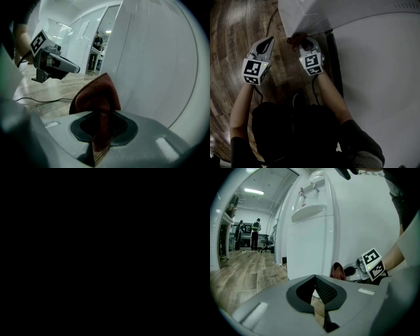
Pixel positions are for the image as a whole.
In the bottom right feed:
**Guess how far point [343, 226] is from the lens. Roughly is fine.**
That's 37 centimeters.

**Please tell me the depth of point [352, 246] as seen from the camera. Roughly is fine.**
About 35 centimeters from the camera.

**Please determine whether point [333, 292] is closer to the camera than point [308, 254]. True or false?**
True.

**Compute the depth of point [316, 252] in camera coordinates. Roughly is fine.**
I'd estimate 19 centimeters.

**is point [330, 289] behind point [317, 239] depth-wise
True or false?**
False.

**how far between point [333, 292] and point [343, 226]
Roughly is fine.**
I'd say 47 centimeters.

**What is the Euclidean distance between point [316, 252] and point [330, 289]? Roughly is fine.**
They're about 14 centimeters apart.

**How far apart are point [308, 254] and point [317, 239] in real space, point to point? Roughly is fine.**
They're about 7 centimeters apart.

